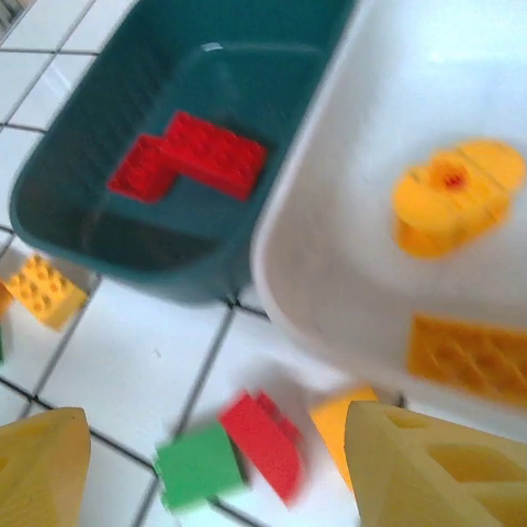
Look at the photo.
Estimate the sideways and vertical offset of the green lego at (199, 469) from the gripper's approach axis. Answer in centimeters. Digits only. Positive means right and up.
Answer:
[-0.5, -10.8]
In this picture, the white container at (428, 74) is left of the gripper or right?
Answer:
right
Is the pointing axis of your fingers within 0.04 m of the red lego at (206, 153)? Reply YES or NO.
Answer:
YES.
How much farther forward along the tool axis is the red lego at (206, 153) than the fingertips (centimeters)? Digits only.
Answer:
20.9
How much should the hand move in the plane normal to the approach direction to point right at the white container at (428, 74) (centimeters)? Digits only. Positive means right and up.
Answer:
[14.3, 6.1]
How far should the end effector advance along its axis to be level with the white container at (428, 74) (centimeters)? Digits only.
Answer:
24.0
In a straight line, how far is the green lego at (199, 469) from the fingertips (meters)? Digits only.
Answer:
0.132
